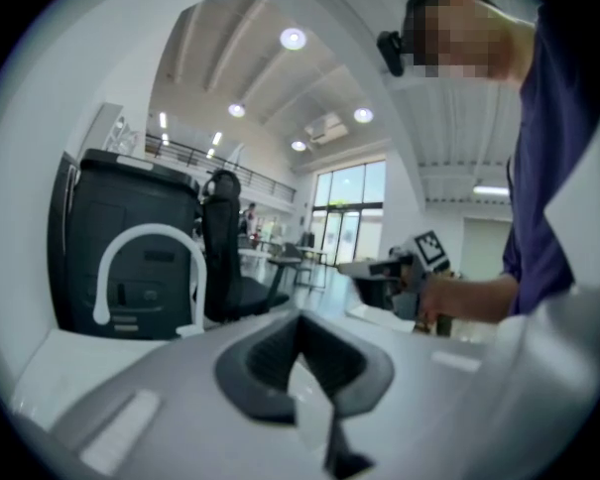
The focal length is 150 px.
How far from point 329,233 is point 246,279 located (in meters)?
4.94

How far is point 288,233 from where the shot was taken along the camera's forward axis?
6675mm

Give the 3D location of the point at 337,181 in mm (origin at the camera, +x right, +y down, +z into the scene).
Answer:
(1569, -2413, 5858)

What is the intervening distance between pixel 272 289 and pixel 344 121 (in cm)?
565.8

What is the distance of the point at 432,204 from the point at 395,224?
1215 millimetres

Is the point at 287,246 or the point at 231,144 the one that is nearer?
the point at 287,246

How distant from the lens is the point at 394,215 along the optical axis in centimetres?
395.8

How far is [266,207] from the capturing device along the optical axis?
20.653 feet

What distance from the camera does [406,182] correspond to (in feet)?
12.34

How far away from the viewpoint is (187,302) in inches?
22.13

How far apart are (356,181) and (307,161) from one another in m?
2.39

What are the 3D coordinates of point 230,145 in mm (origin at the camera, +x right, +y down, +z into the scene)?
(-2641, -3621, 4804)

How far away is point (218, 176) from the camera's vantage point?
0.73 m

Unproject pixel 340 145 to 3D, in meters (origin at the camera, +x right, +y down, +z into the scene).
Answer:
(1.561, -3.623, 5.029)

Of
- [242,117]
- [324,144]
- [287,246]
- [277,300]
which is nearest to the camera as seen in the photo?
[277,300]

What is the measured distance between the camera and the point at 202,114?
359.2 centimetres

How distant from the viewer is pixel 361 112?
330.3 cm

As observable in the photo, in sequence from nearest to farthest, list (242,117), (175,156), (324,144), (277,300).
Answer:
(277,300), (175,156), (242,117), (324,144)

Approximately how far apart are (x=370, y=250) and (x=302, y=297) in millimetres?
3220

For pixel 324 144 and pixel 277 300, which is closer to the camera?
pixel 277 300

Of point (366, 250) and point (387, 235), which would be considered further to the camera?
point (366, 250)

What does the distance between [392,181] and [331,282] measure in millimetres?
3572

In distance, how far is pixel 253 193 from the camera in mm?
5730
